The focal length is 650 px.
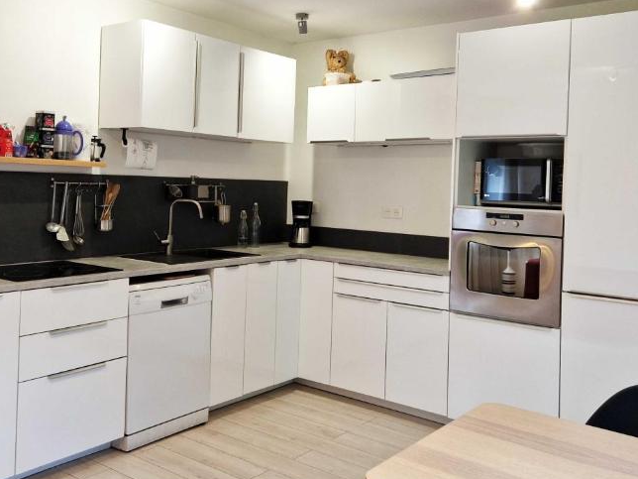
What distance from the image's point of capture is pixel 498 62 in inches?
143

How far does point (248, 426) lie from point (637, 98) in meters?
2.68

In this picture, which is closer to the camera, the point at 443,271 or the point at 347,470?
the point at 347,470

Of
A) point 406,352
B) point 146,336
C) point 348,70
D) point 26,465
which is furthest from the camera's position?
point 348,70

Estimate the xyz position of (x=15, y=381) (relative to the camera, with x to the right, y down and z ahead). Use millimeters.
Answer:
(-1312, 612, 2771)

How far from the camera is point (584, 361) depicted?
11.3ft

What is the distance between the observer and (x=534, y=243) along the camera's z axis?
355 cm

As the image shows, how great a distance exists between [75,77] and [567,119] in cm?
267

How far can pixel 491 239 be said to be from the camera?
3.69m

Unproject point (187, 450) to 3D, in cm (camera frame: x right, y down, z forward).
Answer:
(-68, 109, 340)

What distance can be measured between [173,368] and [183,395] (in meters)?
0.18

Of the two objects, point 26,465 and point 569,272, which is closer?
point 26,465

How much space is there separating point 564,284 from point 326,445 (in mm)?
1514

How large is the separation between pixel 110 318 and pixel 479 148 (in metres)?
2.34

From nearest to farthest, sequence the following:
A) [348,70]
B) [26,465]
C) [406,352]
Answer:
[26,465]
[406,352]
[348,70]

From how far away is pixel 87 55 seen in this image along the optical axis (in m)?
3.66

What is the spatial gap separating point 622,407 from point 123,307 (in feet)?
7.37

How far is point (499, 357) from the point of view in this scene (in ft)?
12.2

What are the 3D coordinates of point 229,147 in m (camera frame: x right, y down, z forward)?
(-0.65, -0.66, 4.66)

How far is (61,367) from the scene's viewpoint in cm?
297

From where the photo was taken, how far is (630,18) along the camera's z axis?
3.25m

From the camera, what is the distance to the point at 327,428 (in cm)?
384
